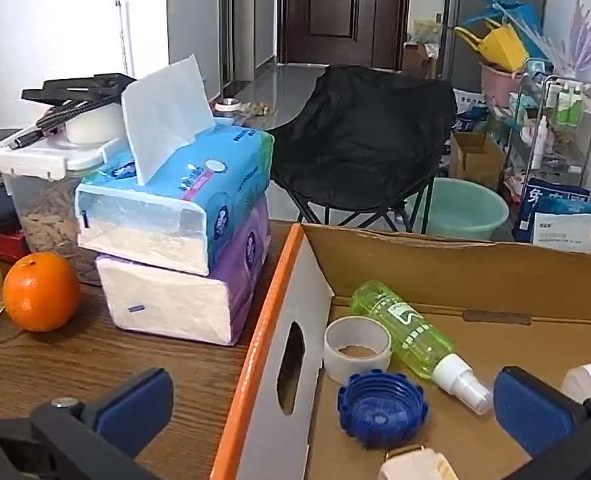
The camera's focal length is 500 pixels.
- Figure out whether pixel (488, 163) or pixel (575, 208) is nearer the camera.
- pixel (575, 208)
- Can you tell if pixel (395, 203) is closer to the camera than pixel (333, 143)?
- yep
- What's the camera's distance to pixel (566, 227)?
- around 1.46m
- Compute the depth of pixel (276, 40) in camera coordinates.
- around 4.43m
